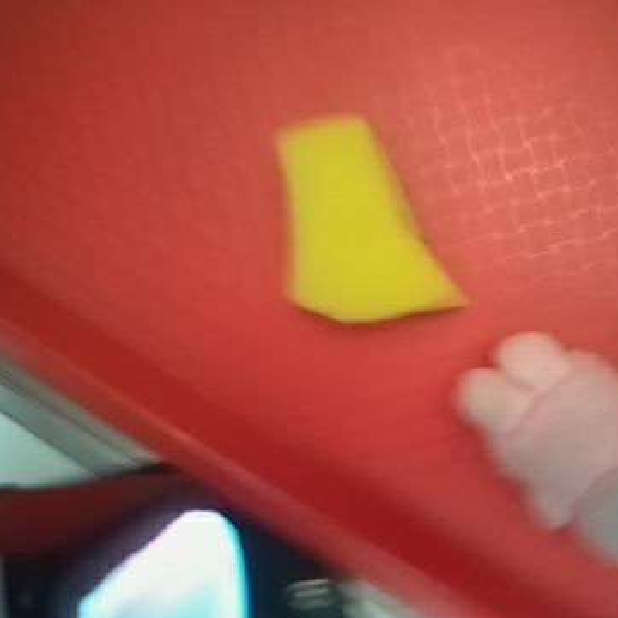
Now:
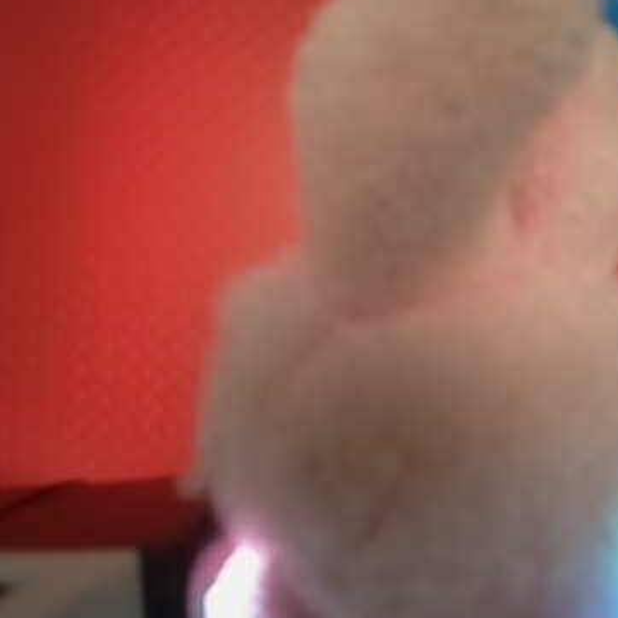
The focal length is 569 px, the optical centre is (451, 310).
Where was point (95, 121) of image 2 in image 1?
out of view
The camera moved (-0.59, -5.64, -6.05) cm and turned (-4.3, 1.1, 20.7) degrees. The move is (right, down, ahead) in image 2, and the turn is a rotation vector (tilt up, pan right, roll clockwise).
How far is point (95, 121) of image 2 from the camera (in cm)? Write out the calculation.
Same point in image 1: out of view, so can't triangulate
Depth ≈ 22.2 cm
